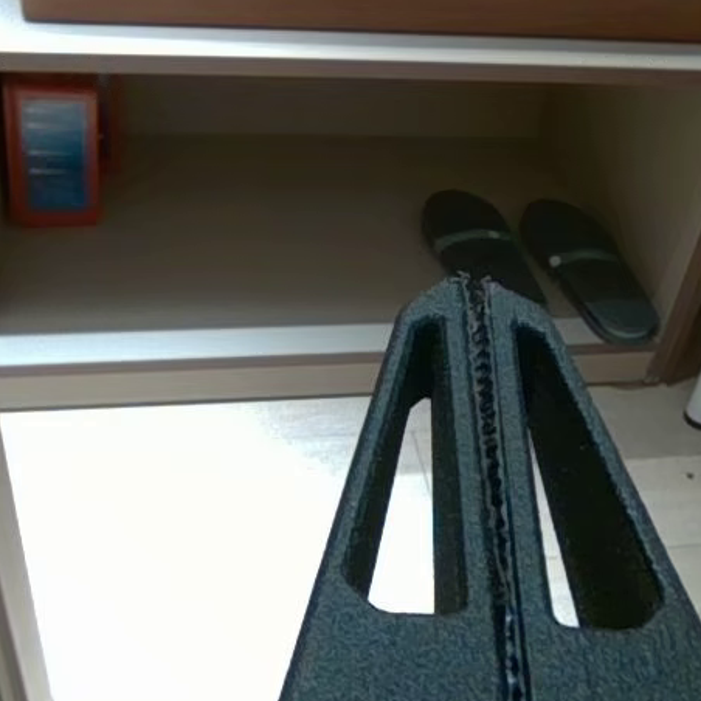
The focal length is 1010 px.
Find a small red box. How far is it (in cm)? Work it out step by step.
Pixel: (55, 145)
Edge pixels: (4, 152), (102, 148)
Span in pixels = sqrt((102 - 4)^2 + (152 - 148)^2) = 98 px
Real span: about 11.3 cm
Depth = focal length * real span / span in pixels = 1010 * 11.3 / 98 = 116.5 cm
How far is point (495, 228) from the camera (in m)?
1.303
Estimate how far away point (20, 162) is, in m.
1.212
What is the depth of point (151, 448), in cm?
108.0
